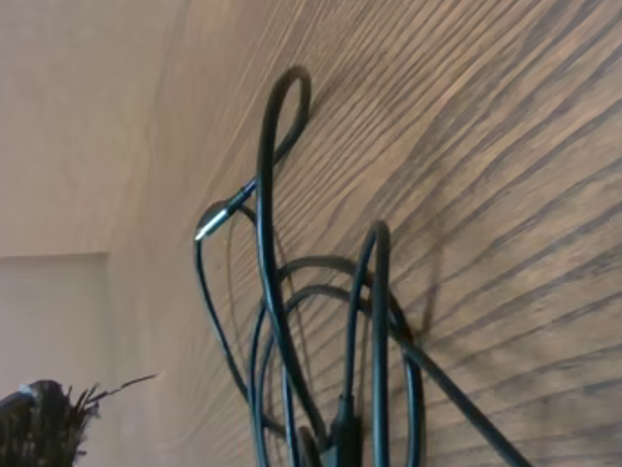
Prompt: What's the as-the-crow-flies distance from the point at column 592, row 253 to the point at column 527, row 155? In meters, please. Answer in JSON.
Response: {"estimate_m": 0.033}

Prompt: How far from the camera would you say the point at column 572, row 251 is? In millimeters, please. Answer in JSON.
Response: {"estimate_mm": 144}

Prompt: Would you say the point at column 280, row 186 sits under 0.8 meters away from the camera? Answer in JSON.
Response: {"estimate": true}

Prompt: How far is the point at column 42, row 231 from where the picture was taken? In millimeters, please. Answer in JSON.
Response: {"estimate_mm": 928}

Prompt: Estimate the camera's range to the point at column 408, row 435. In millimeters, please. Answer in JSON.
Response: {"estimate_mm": 220}

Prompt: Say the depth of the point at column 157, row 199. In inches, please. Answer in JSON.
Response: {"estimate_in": 25.2}

